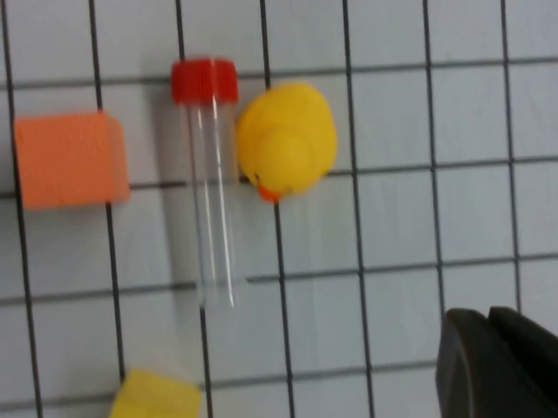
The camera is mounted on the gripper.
small yellow block (x, y) - 153,395
pixel of the red screw cap - 205,81
